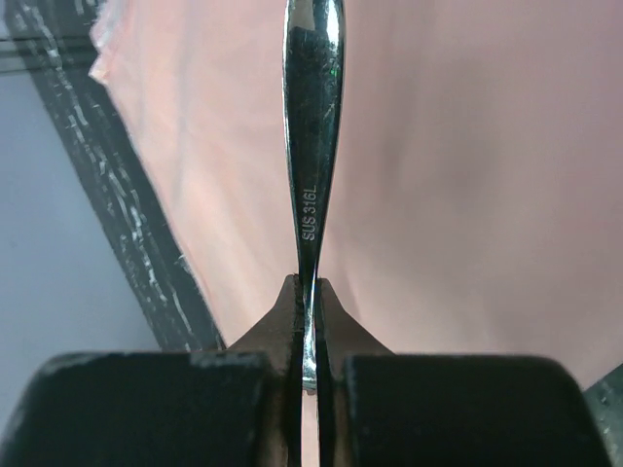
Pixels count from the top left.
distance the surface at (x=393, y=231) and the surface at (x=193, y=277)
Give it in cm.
~22.3 centimeters
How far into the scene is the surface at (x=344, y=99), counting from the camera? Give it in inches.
~5.4 inches
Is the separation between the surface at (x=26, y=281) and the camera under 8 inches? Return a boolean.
false
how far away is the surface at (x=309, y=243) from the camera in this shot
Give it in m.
~0.121 meters
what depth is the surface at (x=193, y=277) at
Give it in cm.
~32.0 centimeters
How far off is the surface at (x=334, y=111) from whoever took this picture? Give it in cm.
~10.2 centimeters
